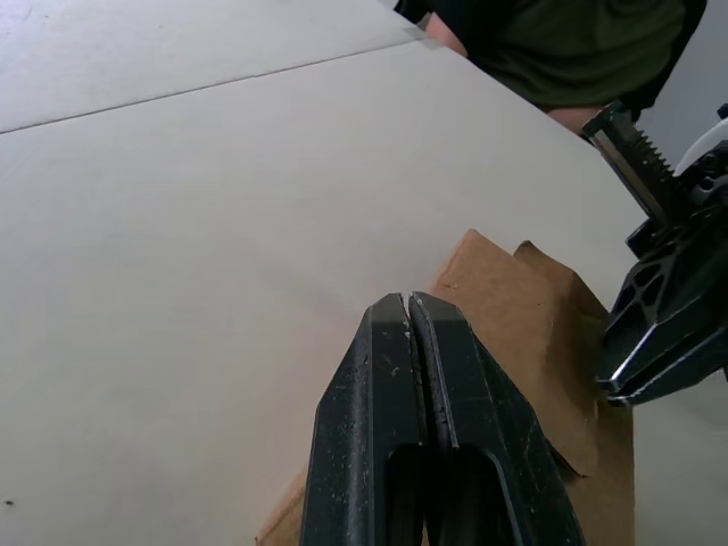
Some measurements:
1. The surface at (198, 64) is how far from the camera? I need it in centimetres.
28.3 centimetres
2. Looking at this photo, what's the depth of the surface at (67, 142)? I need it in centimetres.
19.4 centimetres
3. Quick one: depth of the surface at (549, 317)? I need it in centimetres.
12.8 centimetres
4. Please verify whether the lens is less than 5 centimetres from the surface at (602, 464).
no
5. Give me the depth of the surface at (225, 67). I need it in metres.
0.294 metres
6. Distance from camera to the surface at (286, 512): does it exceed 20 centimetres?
no
